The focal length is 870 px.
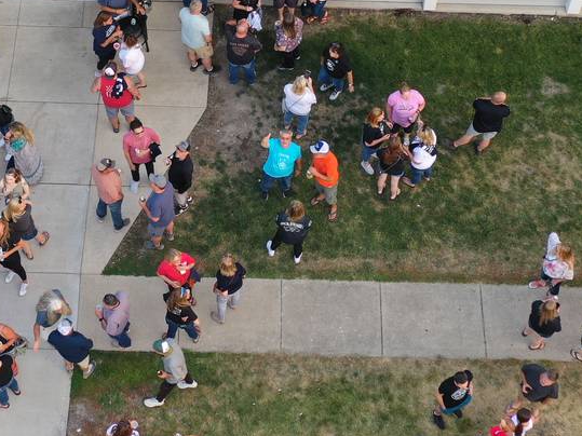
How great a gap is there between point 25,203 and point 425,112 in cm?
627

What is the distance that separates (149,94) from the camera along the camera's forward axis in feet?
44.8

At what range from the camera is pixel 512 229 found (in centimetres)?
1257

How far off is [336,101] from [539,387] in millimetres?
5589

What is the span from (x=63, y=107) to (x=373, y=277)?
548 centimetres

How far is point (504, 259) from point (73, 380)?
6103 mm

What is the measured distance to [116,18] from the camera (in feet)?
43.0

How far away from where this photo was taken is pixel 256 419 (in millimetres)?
10897

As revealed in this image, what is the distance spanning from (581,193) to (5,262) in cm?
821

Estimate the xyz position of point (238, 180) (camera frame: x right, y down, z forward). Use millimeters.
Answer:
(-782, -550, 12814)

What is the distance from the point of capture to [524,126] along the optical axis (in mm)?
13568

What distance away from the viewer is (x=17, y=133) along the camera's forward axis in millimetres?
11443

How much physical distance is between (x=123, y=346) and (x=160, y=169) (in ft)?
9.59

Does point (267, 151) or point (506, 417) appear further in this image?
point (267, 151)

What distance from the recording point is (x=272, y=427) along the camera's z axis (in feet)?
35.6

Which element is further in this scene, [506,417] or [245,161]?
[245,161]

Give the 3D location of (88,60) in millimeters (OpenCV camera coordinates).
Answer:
(-3261, -2524, 13888)

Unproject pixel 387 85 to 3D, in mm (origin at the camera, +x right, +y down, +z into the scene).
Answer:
(1526, -2102, 13866)

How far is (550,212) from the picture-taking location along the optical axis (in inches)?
502

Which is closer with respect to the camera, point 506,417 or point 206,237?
point 506,417

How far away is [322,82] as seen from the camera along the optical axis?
44.9 ft
